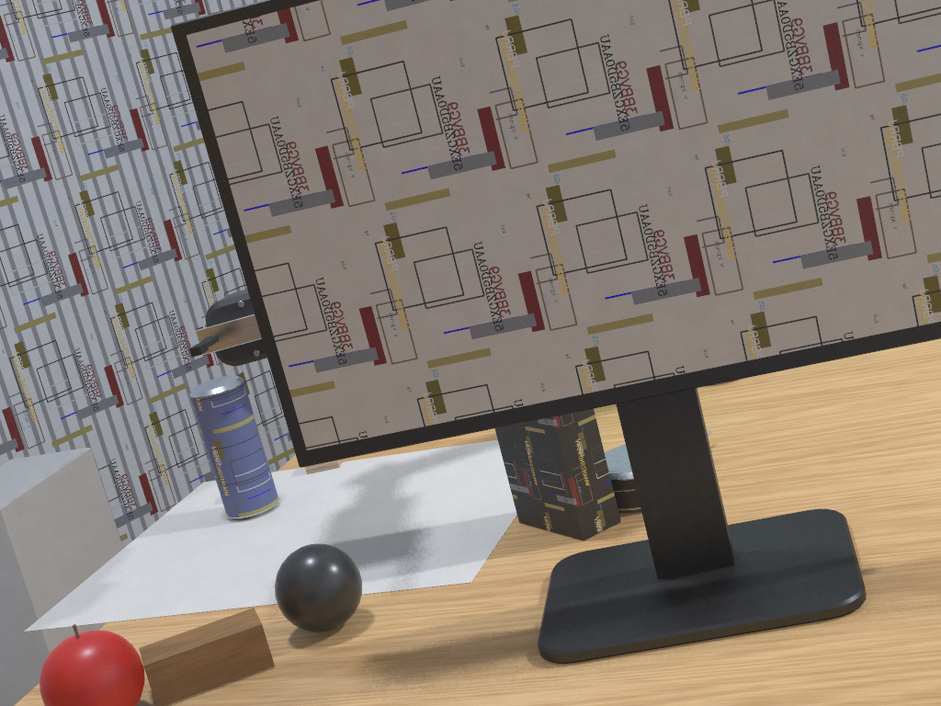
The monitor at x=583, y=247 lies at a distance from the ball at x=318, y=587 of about 13.0 inches.
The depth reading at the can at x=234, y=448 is 58.0 inches.
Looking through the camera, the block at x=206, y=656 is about 44.2 inches away.
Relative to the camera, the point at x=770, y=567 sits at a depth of 41.8 inches.
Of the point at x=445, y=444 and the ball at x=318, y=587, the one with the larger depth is the point at x=445, y=444.
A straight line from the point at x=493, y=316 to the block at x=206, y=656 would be 13.1 inches long.
